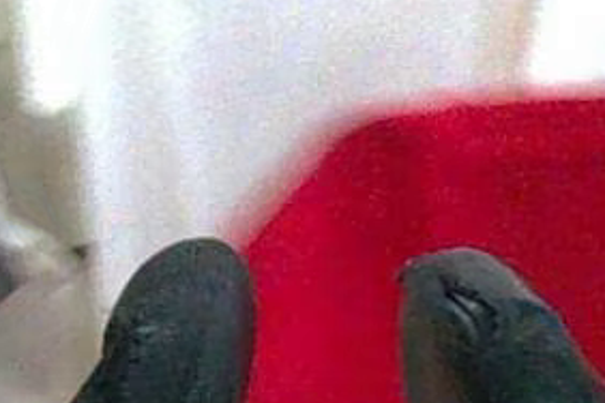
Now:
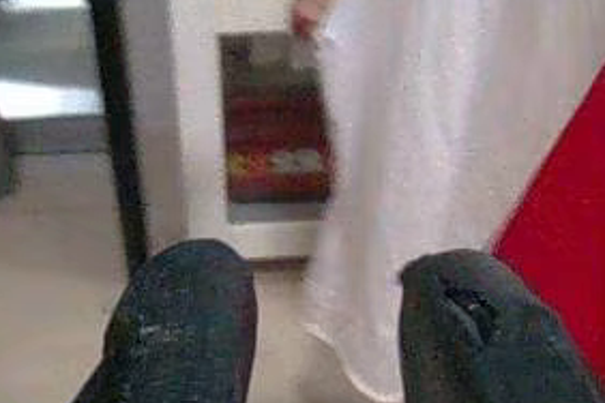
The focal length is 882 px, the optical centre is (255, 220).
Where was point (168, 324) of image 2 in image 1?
on the gripper
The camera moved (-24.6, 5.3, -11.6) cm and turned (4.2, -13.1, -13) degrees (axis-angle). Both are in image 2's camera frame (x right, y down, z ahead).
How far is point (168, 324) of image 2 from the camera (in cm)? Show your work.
Same point in image 1: it moves with the camera, so can't triangulate
Depth by eye ~ 7.8 cm
